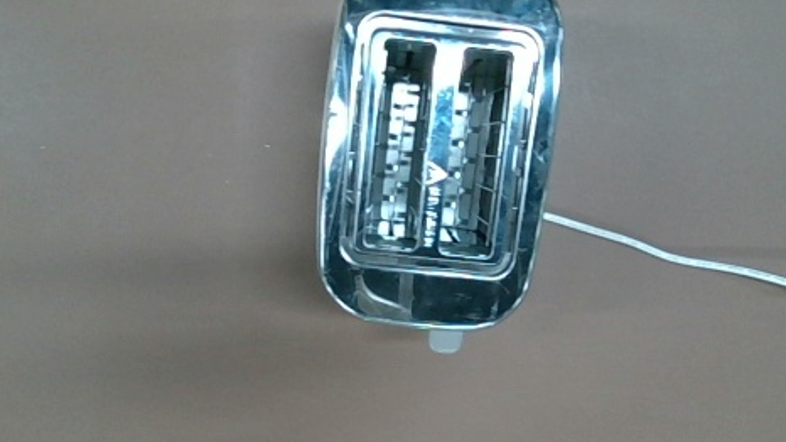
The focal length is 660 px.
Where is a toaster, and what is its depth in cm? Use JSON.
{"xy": [439, 191], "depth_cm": 44.0}
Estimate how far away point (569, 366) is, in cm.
64.5
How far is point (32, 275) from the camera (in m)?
0.62
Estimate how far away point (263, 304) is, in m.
0.63
